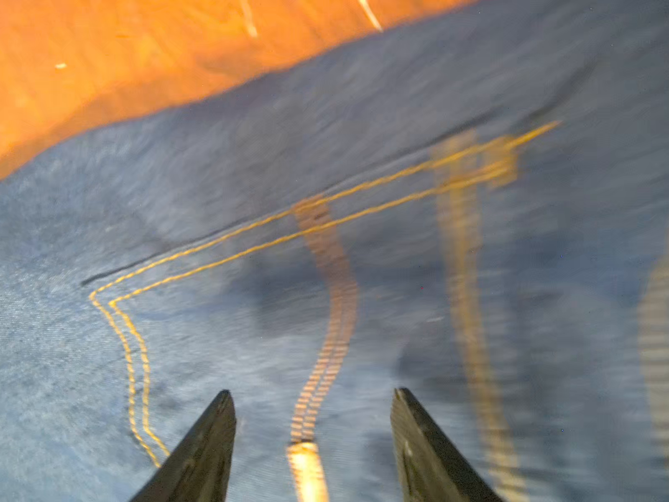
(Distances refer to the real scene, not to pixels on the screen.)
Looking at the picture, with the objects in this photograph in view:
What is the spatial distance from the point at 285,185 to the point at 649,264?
116 millimetres

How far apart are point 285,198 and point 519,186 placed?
77 millimetres

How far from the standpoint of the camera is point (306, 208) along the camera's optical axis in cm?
10.4

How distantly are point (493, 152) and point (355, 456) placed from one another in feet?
0.422

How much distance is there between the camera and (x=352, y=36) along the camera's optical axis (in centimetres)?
8.8

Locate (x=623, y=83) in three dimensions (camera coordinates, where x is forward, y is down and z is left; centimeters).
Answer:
(8.2, -4.3, -7.9)

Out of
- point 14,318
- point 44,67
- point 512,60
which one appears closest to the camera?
point 512,60

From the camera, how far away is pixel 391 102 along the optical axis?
91 mm

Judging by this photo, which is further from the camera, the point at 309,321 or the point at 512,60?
the point at 309,321

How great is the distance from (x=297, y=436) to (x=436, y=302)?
0.088 m

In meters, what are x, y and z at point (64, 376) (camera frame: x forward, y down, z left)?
(0.136, 0.060, 0.139)

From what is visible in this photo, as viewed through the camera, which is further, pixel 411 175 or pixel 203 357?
pixel 203 357

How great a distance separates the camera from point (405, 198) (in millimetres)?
98

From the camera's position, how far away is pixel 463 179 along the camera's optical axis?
0.093 metres

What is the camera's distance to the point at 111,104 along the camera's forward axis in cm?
10.4

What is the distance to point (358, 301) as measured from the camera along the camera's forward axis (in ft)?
0.363

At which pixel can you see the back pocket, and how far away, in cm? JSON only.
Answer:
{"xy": [232, 339], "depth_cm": 12.2}

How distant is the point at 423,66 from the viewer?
8.7 cm
